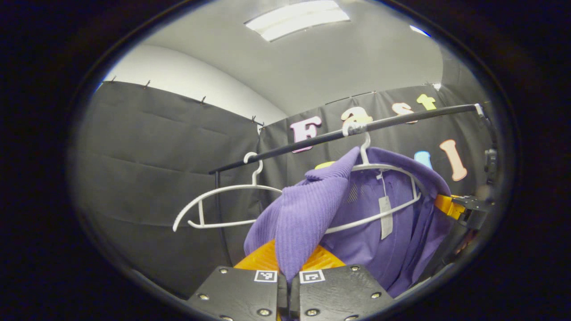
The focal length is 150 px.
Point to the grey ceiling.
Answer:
[339,67]

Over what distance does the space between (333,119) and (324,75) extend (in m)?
1.70

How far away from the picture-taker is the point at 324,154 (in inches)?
37.07

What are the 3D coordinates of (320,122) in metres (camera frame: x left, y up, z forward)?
(-0.287, 0.351, 1.093)

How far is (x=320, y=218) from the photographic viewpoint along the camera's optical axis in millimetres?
111

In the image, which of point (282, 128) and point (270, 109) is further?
point (270, 109)

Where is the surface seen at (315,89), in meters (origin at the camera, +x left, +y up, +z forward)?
(-0.596, 1.591, 2.420)

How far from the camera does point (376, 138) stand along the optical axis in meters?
0.78

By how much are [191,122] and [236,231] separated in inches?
39.23

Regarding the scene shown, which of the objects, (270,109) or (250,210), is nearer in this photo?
(250,210)

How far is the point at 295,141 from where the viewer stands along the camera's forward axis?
1.15 m

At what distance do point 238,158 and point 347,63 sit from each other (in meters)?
2.37

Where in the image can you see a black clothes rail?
(339, 133)

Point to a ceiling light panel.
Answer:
(297, 18)

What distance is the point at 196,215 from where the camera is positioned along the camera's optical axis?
72.4 cm

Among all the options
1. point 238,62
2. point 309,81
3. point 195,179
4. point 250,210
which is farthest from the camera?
point 309,81

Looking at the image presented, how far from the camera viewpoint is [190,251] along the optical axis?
22.29 inches

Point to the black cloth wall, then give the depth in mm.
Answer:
(170,147), 724 mm

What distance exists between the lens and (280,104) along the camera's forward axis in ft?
9.62

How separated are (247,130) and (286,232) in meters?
1.39

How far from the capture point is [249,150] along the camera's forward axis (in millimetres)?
1295
